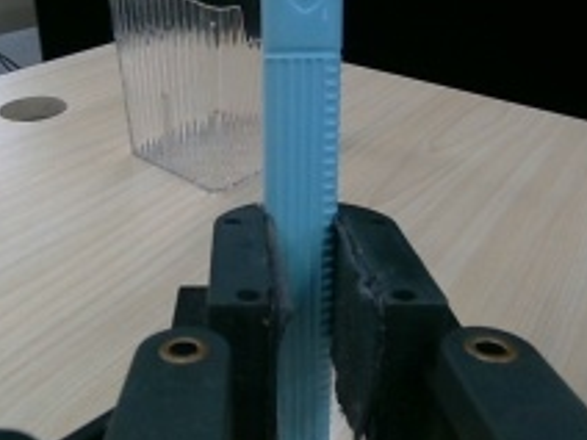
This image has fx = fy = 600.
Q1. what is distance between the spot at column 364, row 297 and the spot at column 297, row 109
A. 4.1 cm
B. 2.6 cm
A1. B

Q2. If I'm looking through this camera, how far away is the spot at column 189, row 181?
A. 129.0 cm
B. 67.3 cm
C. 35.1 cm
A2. C

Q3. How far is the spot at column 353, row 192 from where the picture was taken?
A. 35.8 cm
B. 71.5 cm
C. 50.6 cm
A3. A

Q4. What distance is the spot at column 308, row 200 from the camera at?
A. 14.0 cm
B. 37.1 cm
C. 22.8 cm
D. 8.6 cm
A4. D

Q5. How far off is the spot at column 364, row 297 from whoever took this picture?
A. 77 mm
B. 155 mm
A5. A

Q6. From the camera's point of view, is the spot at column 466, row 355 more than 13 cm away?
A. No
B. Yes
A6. A

